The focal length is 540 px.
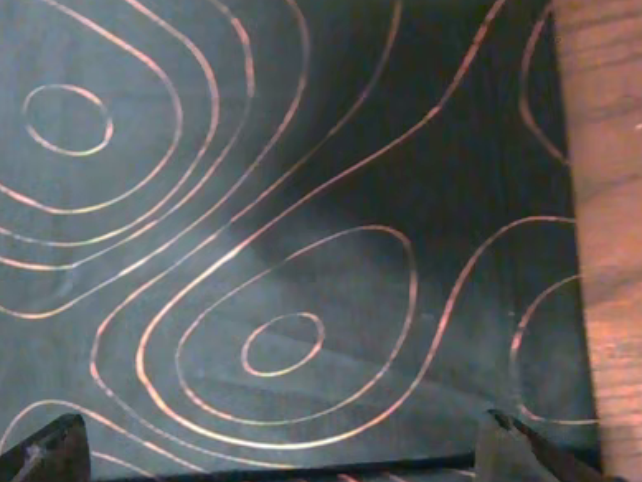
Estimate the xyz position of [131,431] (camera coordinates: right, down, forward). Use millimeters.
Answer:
(-59, 59, 160)

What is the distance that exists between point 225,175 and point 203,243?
21 mm

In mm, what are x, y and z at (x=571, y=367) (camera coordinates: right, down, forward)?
(67, 34, 147)

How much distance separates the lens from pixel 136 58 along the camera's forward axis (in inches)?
6.09

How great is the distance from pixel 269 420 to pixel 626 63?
0.445 feet

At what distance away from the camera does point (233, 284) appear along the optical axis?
15.5cm

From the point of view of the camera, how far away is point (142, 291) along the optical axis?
158 mm

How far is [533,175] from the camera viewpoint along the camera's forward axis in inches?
5.75

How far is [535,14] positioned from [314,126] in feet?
0.21

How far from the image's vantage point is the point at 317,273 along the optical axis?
0.500 feet

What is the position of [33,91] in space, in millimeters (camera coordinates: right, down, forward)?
(-88, -46, 158)

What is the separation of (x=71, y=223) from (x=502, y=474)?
5.33 inches

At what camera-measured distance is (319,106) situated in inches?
5.93

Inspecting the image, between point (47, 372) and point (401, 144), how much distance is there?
0.421ft

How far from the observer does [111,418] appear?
16.0cm

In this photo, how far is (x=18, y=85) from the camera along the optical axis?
15.8 centimetres

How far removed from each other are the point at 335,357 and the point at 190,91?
0.09 meters

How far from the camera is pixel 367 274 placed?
15.1 centimetres
